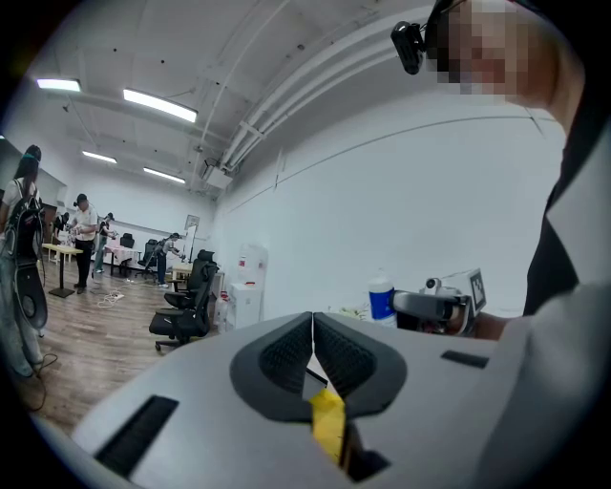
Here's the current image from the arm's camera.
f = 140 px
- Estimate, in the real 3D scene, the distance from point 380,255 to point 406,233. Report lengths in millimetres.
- 193mm
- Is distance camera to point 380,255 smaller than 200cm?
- Yes
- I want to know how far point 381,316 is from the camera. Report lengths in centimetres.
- 15.3cm
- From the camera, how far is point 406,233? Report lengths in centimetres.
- 71.2cm
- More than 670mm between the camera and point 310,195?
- Yes
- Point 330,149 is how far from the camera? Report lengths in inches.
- 49.0in
